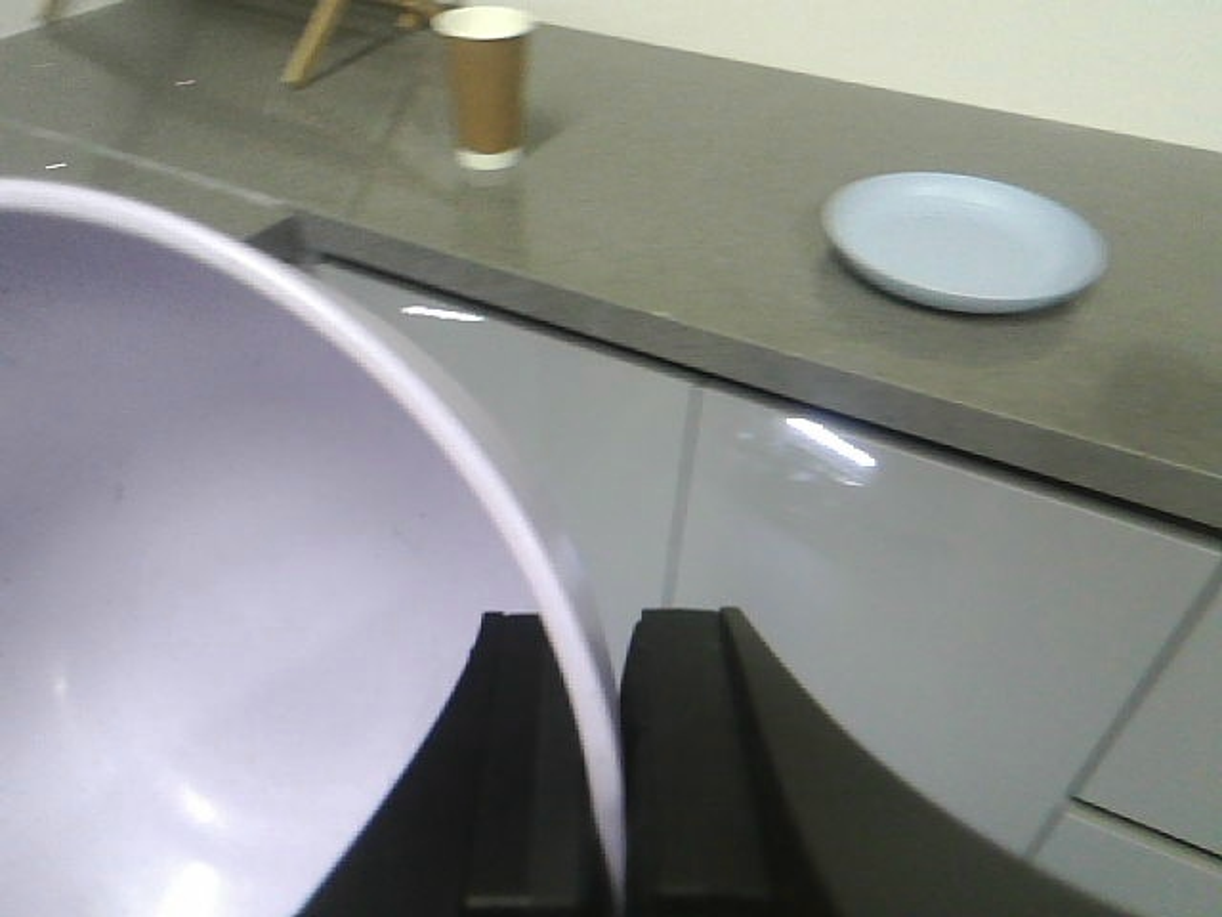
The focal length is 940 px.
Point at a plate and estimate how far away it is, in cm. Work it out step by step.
Location: (961, 243)
Endpoints: (823, 223), (1105, 264)
Size in pixels = sqrt((1105 - 823)^2 + (264 - 223)^2) = 285 px
Real size ≈ 23.2 cm
Distance = focal length * real size / size in pixels = 940 * 23.2 / 285 = 76.5 cm
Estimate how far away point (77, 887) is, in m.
0.154
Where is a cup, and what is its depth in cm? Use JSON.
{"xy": [485, 37], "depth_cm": 86.3}
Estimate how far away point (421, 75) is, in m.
1.163
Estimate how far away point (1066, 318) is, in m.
0.775
